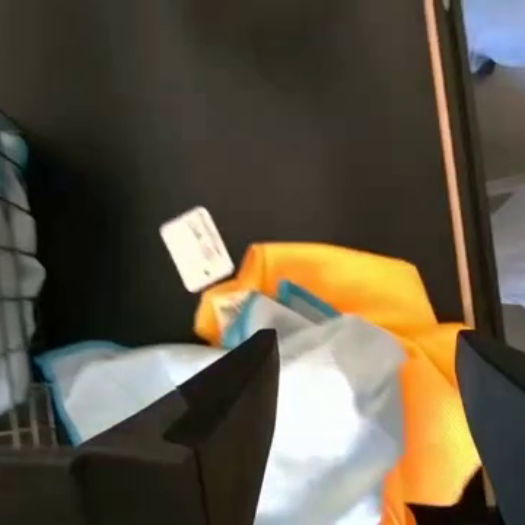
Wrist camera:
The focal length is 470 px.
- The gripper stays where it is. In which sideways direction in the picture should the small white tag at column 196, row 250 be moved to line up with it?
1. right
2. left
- 1. right
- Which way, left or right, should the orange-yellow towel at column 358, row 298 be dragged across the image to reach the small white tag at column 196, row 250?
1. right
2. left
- 2. left
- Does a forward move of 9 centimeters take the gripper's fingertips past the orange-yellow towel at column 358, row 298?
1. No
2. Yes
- 1. No
